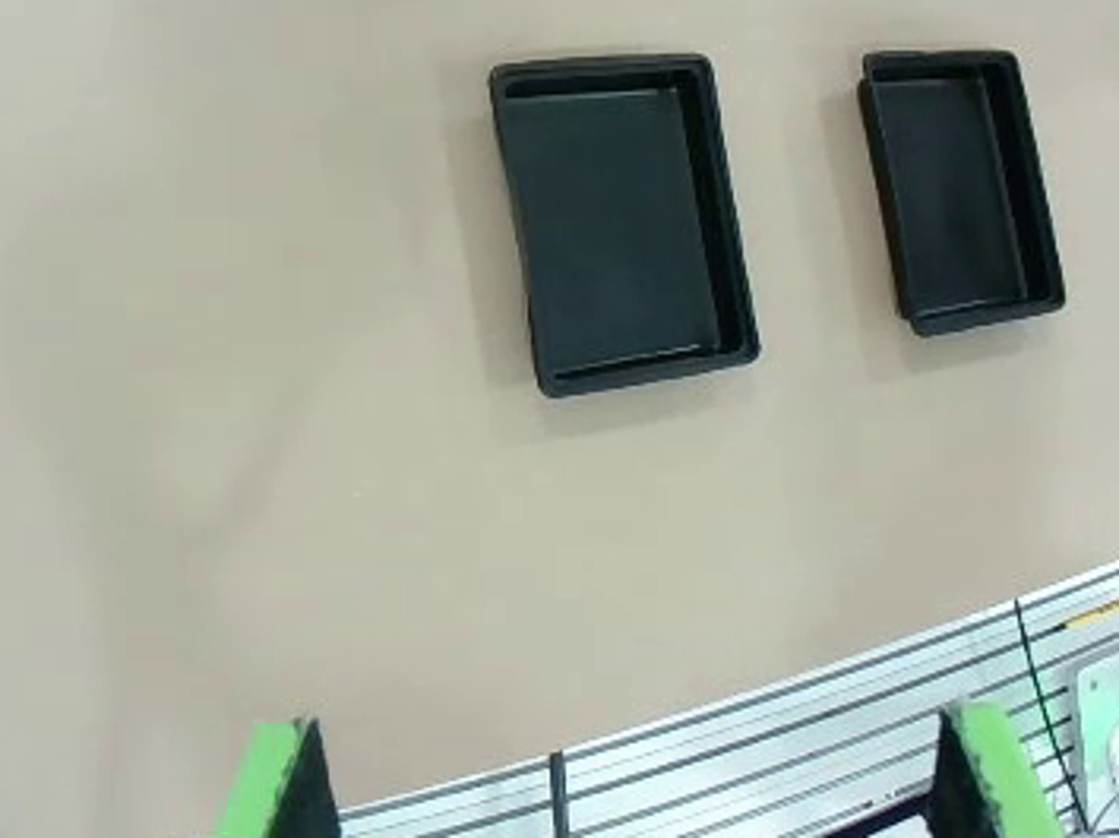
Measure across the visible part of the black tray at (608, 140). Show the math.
Physical size ≈ 19.0 cm
Edges: (598, 60), (650, 381)
Size in pixels = √((650 − 598)² + (381 − 60)²) = 325 px
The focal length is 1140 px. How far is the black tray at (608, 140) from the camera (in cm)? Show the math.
Distance from the camera = focal length × physical size / size in pixels = 1140 × 19.0 / 325 = 66.6 cm
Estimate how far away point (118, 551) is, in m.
0.555
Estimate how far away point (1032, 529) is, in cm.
78.6
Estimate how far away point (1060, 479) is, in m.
0.798
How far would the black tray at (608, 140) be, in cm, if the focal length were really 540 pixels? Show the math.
Distance from the camera = focal length × physical size / size in pixels = 540 × 19.0 / 325 = 31.6 cm
